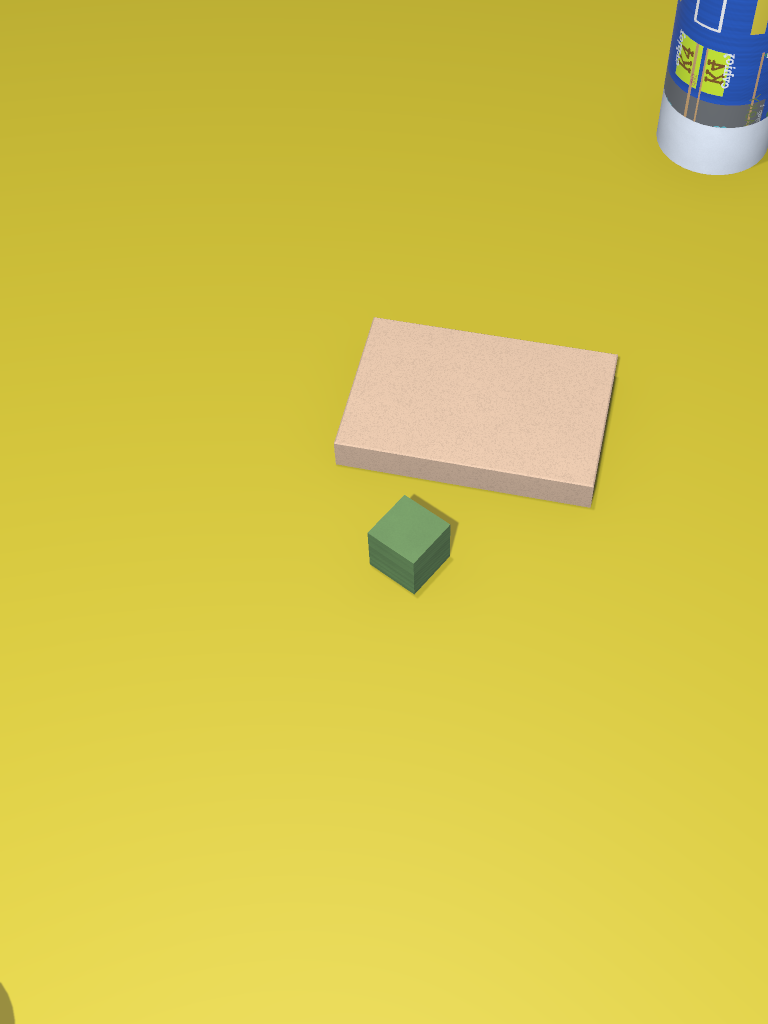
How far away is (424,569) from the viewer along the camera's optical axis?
75.9 centimetres

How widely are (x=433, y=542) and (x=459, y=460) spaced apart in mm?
64

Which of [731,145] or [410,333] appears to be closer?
[410,333]

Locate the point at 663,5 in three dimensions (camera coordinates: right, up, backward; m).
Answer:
(0.208, 0.377, -1.048)

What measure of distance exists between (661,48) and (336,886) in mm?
659

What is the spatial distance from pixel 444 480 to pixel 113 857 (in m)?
0.277

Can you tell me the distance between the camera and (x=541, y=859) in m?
0.680

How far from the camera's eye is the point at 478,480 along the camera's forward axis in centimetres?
79.8

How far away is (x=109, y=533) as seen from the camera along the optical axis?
0.796m

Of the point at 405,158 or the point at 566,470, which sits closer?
the point at 566,470

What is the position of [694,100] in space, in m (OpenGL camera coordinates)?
(0.199, 0.264, -0.903)

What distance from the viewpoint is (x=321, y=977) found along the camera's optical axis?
652 mm

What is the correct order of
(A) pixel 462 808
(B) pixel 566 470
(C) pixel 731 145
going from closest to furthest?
(A) pixel 462 808
(B) pixel 566 470
(C) pixel 731 145

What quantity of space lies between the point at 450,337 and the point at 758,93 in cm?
25.9

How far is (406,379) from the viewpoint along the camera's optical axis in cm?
82.5

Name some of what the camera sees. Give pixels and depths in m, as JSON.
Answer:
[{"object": "cube", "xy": [409, 544], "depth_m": 0.748}]

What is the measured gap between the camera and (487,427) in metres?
0.803

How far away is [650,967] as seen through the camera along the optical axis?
0.650 meters
